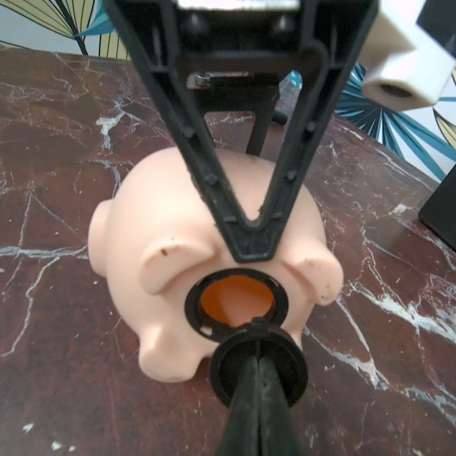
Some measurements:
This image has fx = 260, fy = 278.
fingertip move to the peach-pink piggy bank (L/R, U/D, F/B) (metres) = 0.029 to the left, 0.019 up, 0.017 forward
